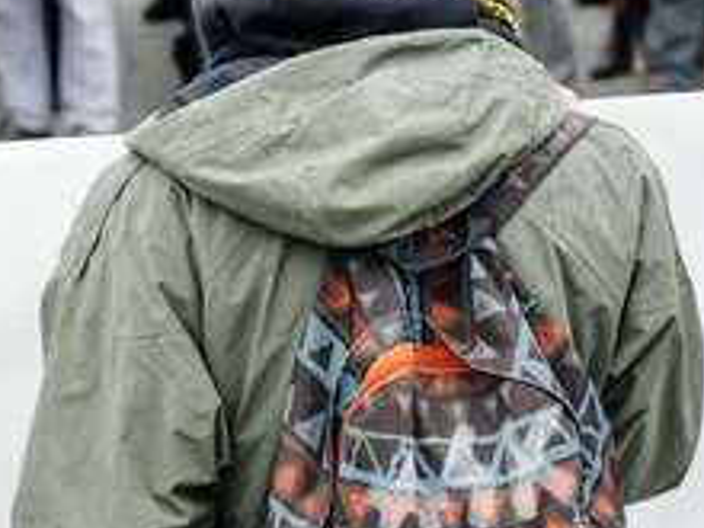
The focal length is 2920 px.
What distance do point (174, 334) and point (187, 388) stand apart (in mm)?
55

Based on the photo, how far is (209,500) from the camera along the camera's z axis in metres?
2.96

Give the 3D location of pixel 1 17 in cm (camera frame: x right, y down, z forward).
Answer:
(-97, -68, 803)

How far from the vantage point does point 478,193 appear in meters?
2.87

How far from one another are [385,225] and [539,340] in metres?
0.25

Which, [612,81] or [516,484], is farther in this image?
[612,81]

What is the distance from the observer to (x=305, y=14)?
2.94m

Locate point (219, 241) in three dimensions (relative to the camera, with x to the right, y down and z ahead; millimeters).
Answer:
(-132, -22, 2900)

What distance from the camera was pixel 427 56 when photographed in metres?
2.92

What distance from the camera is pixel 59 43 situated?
27.2 feet

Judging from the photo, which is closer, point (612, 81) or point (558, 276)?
point (558, 276)

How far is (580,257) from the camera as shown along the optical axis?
3.03 metres

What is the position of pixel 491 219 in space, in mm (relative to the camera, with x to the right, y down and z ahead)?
(139, -45, 2942)

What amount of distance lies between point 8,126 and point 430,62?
5387 millimetres

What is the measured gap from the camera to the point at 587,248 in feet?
9.96

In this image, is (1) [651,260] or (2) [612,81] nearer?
(1) [651,260]

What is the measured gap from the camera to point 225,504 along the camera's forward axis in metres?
3.02

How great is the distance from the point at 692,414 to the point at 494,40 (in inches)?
20.8

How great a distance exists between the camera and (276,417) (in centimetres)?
294

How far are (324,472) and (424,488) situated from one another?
11 centimetres

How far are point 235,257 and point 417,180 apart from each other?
8.5 inches
